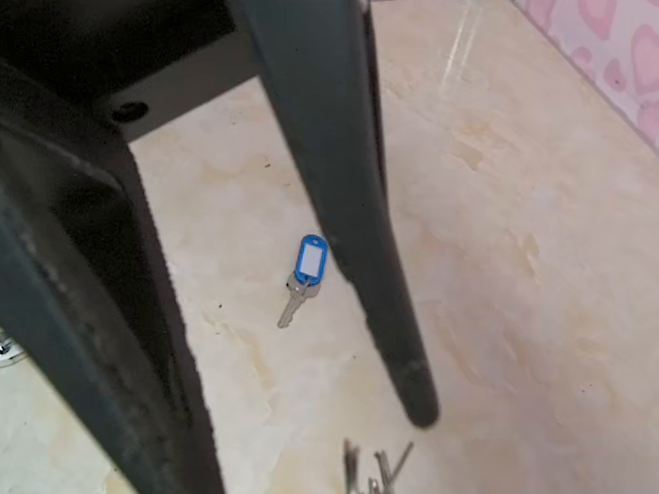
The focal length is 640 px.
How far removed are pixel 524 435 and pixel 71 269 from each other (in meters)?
0.411

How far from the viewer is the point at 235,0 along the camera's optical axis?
0.078 m

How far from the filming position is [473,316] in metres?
0.501

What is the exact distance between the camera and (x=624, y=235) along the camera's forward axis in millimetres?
589

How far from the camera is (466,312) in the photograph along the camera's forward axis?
50.2cm

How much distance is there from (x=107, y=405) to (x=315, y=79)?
48 mm

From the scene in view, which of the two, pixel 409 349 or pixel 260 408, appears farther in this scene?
pixel 260 408

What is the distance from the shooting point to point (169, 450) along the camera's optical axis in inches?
3.57

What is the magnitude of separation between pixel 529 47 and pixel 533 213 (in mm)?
281

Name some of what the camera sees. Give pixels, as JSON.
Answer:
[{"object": "blue-tagged key", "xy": [306, 267]}]

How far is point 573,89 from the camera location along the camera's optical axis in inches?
28.83

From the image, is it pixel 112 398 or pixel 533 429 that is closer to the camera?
pixel 112 398

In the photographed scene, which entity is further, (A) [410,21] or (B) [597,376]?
(A) [410,21]

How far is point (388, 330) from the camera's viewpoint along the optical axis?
0.085m

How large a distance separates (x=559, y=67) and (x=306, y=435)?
1.813ft

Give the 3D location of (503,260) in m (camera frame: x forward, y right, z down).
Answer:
(0.543, 0.151, 0.011)

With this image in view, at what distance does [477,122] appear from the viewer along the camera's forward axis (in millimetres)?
662

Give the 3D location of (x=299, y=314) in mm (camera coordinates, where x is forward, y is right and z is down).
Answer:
(476, -21, 47)
